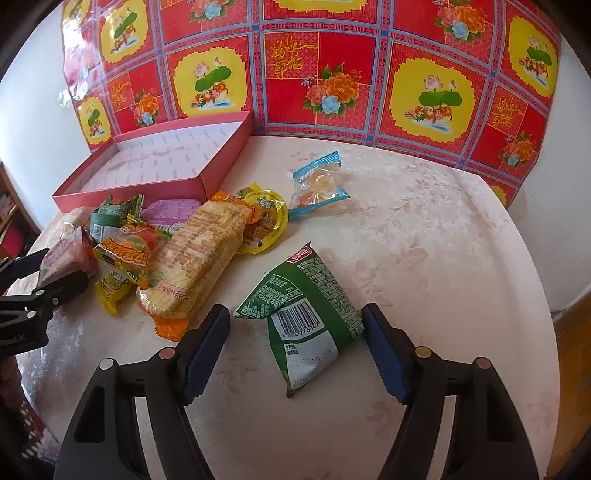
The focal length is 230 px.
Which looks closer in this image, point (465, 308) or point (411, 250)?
point (465, 308)

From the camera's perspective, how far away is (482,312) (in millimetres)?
116

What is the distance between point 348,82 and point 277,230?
209mm

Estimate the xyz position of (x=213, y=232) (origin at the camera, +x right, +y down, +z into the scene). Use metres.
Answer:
(-0.049, -0.009, 0.128)

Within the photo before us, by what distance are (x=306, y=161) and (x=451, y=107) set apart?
8.06 inches

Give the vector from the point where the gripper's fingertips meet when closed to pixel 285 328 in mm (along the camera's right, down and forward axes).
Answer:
(-6, -2, -35)

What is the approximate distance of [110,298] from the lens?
10.7cm

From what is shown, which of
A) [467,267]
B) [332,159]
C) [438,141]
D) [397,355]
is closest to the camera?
[397,355]

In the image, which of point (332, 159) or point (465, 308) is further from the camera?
point (332, 159)

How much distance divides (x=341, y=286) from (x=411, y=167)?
0.18 metres

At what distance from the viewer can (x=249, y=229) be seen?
0.15 meters

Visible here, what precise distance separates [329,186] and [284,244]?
0.193 feet

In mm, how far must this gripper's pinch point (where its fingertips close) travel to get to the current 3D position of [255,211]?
69

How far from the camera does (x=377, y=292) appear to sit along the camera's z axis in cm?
13.2

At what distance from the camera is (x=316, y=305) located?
9.5cm

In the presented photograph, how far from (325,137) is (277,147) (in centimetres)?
7.2

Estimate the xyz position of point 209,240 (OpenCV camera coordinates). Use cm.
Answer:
(-5.0, -0.4, 12.4)

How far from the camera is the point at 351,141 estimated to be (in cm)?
27.5

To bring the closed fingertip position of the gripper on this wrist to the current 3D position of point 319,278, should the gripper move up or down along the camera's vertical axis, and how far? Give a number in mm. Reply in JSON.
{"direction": "up", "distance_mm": 22}

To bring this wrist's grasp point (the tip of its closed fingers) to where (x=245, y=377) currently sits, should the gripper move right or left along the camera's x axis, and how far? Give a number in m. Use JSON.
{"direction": "left", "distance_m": 0.027}

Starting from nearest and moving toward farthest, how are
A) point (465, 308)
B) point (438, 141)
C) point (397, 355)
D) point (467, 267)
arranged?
1. point (397, 355)
2. point (465, 308)
3. point (467, 267)
4. point (438, 141)

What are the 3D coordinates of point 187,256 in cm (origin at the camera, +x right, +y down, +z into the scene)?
(-6.2, 0.5, 11.8)

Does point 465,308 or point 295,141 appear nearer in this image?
point 465,308

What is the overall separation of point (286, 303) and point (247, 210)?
72mm

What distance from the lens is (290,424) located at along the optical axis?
0.09 meters

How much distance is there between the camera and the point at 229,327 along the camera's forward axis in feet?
0.38

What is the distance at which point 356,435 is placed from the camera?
0.08 meters
